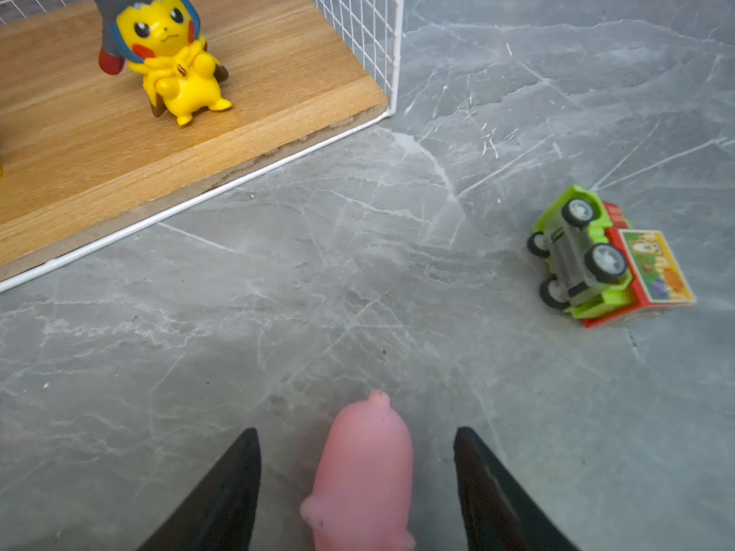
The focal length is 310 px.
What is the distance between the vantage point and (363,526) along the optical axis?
8.8cm

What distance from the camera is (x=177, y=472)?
0.114 meters

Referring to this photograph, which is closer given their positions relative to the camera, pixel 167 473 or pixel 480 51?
pixel 167 473

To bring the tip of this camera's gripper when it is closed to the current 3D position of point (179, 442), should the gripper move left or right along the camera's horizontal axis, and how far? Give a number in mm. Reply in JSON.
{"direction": "left", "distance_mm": 68}

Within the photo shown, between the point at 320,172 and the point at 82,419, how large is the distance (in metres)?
0.145

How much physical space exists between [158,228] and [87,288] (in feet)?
0.128

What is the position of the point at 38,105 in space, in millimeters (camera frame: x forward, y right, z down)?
(167, -188, -91)

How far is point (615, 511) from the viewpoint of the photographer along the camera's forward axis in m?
0.112

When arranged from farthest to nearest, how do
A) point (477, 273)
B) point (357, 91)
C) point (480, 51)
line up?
point (480, 51)
point (357, 91)
point (477, 273)

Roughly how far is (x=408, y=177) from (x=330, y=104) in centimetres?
5.7

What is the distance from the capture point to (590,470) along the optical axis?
11.7 cm

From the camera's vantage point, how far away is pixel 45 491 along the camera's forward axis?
0.111 m

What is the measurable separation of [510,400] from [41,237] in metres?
0.215

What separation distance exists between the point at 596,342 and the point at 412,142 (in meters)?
0.126

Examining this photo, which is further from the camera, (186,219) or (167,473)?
(186,219)

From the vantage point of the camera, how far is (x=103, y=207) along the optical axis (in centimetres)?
14.2

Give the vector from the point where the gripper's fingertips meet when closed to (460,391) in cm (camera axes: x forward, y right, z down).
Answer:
(3.0, 4.1, -0.5)

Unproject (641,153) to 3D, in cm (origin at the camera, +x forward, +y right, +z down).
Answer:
(17.2, 14.9, -6.3)

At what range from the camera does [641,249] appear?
0.392 feet

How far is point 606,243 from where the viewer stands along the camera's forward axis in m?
0.116

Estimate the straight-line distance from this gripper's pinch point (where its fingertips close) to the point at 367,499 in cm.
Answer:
1.4

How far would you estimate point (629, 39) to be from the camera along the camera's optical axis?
8.24 inches

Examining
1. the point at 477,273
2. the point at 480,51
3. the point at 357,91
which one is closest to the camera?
the point at 477,273

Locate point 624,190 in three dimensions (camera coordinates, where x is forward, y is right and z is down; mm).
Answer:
(163, 132, -41)

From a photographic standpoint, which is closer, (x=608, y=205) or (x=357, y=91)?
(x=608, y=205)

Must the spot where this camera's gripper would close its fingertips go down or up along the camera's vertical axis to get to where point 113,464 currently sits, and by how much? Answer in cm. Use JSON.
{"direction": "down", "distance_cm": 1.9}

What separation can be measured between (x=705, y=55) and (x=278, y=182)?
281mm
